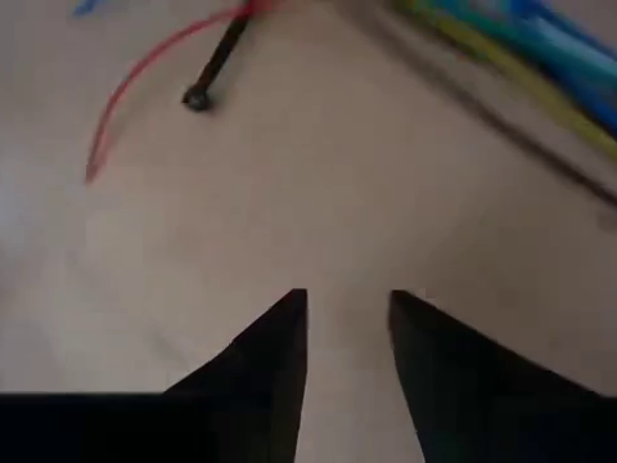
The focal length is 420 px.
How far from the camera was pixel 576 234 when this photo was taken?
10.1 centimetres

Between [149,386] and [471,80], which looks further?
[149,386]

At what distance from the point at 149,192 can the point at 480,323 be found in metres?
0.129

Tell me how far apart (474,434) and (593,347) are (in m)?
0.058

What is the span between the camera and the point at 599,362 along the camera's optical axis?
9.9 cm

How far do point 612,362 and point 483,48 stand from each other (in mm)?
85

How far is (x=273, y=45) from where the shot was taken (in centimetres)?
13.9

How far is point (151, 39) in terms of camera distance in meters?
0.164

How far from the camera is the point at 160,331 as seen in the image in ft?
0.545

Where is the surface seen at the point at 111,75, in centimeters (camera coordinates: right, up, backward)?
(-8.2, 6.5, -17.4)

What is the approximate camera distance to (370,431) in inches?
5.00

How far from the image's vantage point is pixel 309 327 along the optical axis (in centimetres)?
13.6

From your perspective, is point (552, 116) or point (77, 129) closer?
point (552, 116)

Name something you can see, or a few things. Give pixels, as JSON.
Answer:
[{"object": "red wire", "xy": [154, 53]}]

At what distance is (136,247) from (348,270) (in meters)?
0.092

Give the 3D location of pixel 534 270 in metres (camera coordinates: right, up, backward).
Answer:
(0.058, -0.010, -0.105)

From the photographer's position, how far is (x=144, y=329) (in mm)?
170
